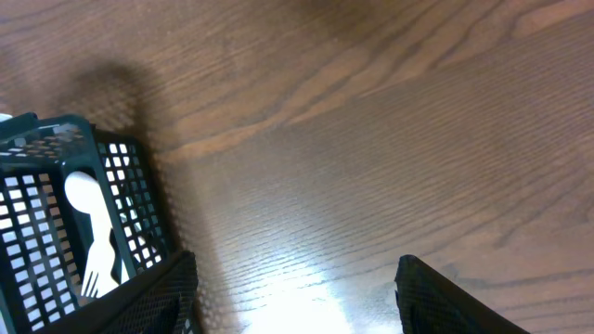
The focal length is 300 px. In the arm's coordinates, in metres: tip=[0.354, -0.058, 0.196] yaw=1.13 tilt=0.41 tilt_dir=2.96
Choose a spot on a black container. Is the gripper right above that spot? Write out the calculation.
Black container: at (54, 147)
Going straight down, the gripper lands at: (318, 193)
Error right in the picture ≈ -0.245 m
Error up in the picture ≈ 0.046 m
Picture right, in the arm's axes = (cos(yaw), sin(yaw)) = (cos(1.13), sin(1.13)) = (0.427, 0.904)
Picture up, in the arm's axes = (-sin(yaw), cos(yaw)) = (-0.904, 0.427)
Move = error right × picture right + error up × picture up = -0.245 × (0.427, 0.904) + 0.046 × (-0.904, 0.427) = (-0.146, -0.202) m
Goal = tip + move = (0.354, -0.058) + (-0.146, -0.202) = (0.208, -0.260) m
Length of the move = √((-0.146)² + (-0.202)²) = 0.249 m
Lined up (within 0.02 m)? 0.249 ≥ 0.02, so no
